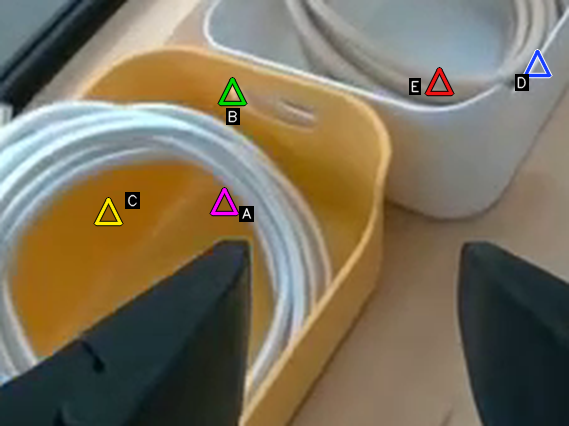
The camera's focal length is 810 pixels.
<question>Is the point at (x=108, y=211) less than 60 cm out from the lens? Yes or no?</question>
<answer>Yes</answer>
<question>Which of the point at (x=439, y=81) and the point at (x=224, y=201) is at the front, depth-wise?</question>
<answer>The point at (x=439, y=81)</answer>
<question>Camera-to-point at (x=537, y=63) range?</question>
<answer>Approx. 33.0 cm</answer>
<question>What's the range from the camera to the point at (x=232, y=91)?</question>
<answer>Approx. 35.2 cm</answer>
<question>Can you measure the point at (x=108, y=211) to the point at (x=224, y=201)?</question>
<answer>Approx. 5.7 cm</answer>
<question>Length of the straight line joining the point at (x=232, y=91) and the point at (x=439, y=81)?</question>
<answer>Approx. 8.9 cm</answer>
